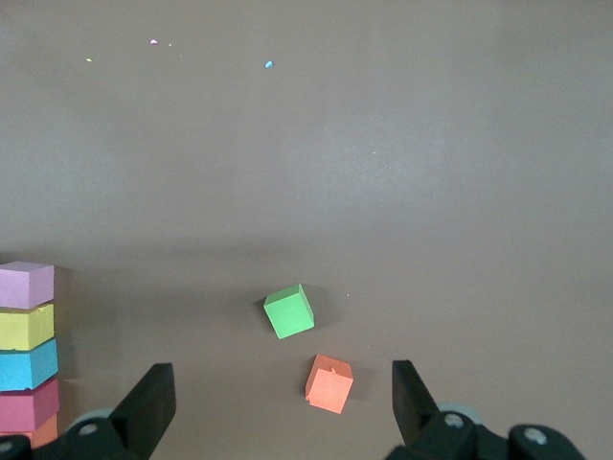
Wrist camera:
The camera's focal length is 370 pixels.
Can you tell me the distance from the gripper's fingers to the green cube at pixel 288,309? (in mm) No need to be exact.
=> approx. 413 millimetres
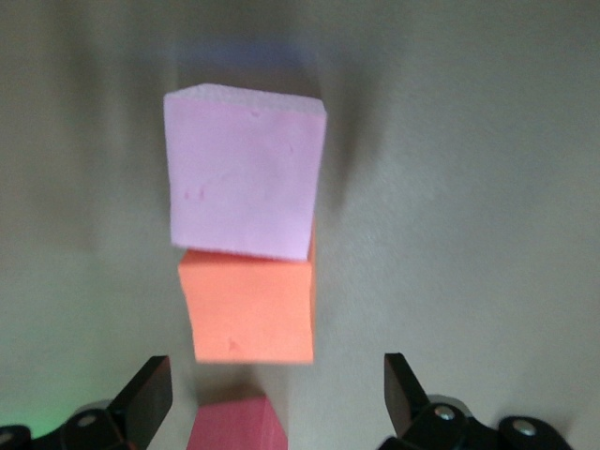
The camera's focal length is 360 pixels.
Can you tell me the distance from the gripper's fingers to the orange block at pixel 250,305? (in mm) No need to be exact.
=> approx. 28 millimetres
